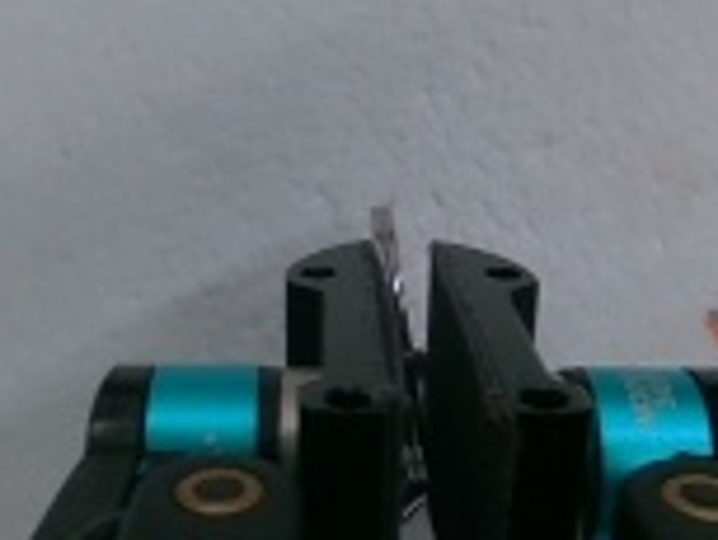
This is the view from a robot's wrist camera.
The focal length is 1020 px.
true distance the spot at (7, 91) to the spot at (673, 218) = 91 millimetres
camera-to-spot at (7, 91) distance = 135 millimetres
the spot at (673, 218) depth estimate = 137 millimetres
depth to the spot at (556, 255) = 135 millimetres
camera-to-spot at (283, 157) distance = 136 millimetres
